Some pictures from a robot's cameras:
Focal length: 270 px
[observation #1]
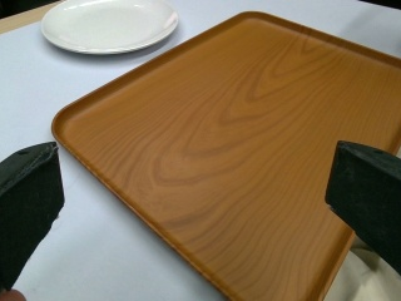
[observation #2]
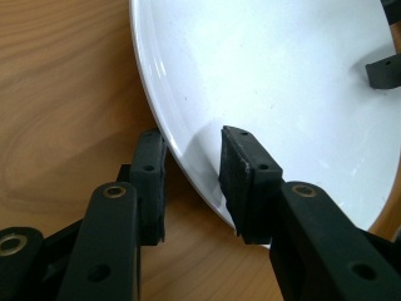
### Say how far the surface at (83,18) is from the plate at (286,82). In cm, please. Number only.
12

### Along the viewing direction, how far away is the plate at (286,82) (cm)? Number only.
17

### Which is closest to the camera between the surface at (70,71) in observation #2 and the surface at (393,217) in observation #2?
surface at (70,71) in observation #2

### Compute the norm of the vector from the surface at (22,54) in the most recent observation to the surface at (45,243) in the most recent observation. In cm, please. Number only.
9

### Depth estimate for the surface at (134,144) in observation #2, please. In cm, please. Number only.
12

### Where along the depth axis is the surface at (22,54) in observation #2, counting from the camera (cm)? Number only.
11

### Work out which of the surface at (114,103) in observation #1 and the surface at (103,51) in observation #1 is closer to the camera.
surface at (114,103) in observation #1

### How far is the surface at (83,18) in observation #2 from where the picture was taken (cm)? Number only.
12

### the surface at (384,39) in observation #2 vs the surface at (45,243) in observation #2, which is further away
surface at (384,39) in observation #2

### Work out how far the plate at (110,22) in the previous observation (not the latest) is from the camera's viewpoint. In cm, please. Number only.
41

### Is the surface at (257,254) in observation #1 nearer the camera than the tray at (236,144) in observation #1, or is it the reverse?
surface at (257,254) in observation #1

